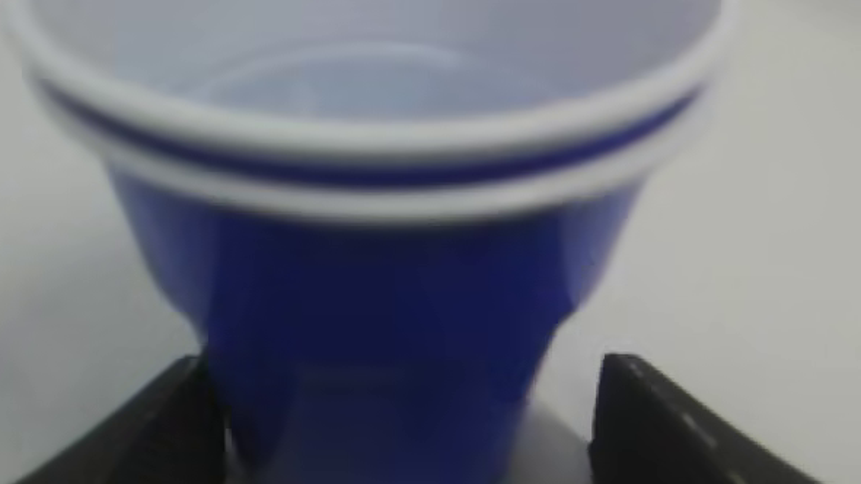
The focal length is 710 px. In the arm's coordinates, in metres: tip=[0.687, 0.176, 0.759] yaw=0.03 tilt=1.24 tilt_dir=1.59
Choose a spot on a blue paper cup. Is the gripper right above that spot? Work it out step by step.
Blue paper cup: pixel (280, 26)
Going straight down, the gripper lands at: (404, 453)
Offset right in the image ≈ -0.022 m
Offset up in the image ≈ 0.031 m
Image right, in the arm's axes = (cos(yaw), sin(yaw)) = (cos(0.03), sin(0.03)) = (1.000, 0.030)
Image up, in the arm's axes = (-sin(yaw), cos(yaw)) = (-0.030, 1.000)
Move = offset right × image right + offset up × image up = -0.022 × (1.000, 0.030) + 0.031 × (-0.030, 1.000) = (-0.023, 0.030) m
Target = tip + move = (0.687, 0.176) + (-0.023, 0.030) = (0.664, 0.206) m
Length of the move = √((-0.023)² + 0.030²) = 0.038 m
Lined up (within 0.02 m)? 0.038 ≥ 0.02, so no
